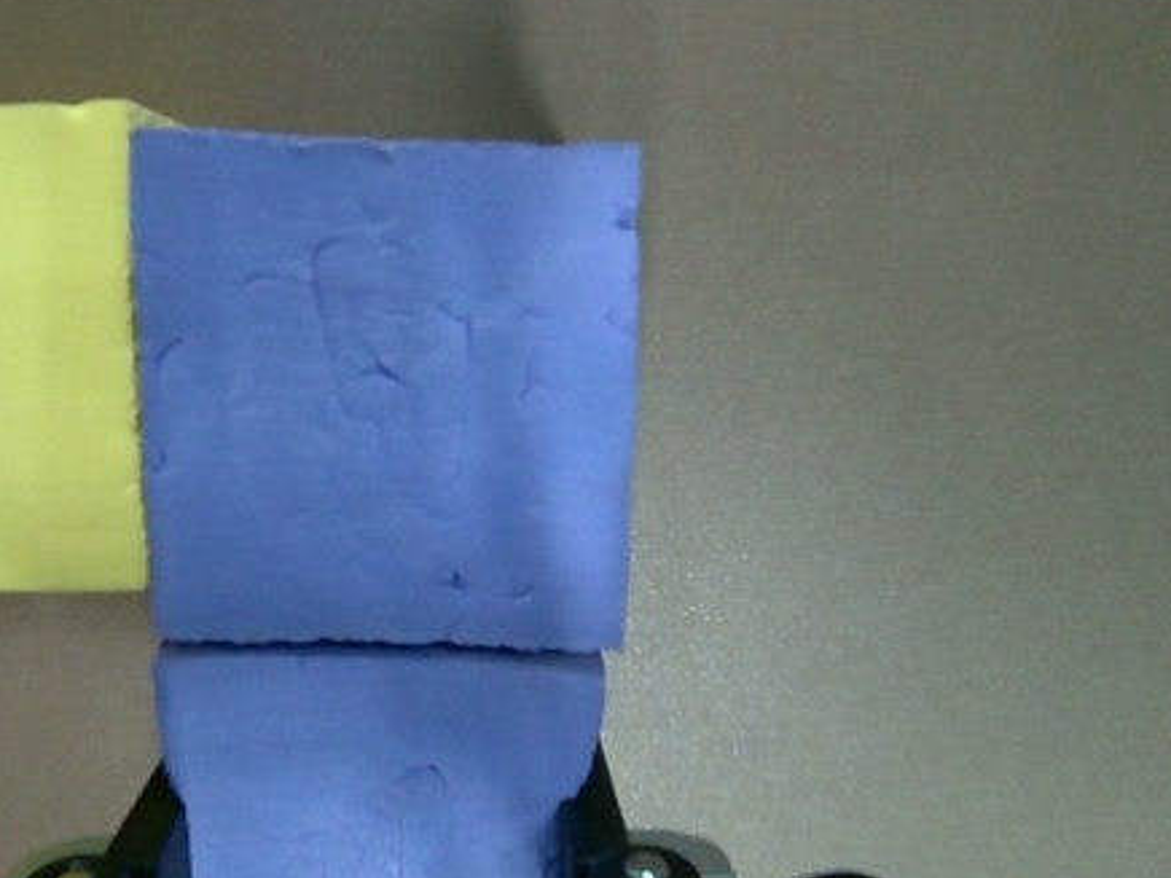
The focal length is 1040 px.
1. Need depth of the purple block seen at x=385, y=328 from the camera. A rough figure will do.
121 millimetres
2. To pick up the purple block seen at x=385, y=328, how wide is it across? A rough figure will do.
58 millimetres
